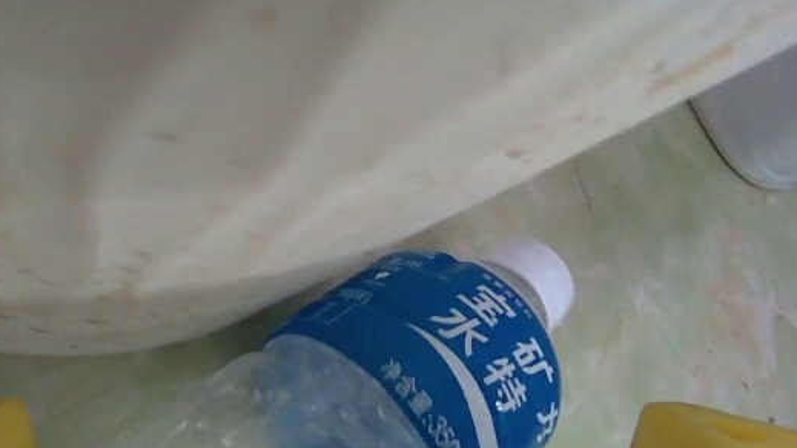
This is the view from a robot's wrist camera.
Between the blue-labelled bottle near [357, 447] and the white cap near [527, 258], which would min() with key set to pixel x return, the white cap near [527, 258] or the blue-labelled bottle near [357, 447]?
the blue-labelled bottle
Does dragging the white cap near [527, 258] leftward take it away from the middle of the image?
no
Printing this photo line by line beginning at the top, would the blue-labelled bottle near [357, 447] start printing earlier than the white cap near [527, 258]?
no
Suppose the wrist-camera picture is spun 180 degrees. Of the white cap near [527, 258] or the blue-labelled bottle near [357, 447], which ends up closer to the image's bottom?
the white cap
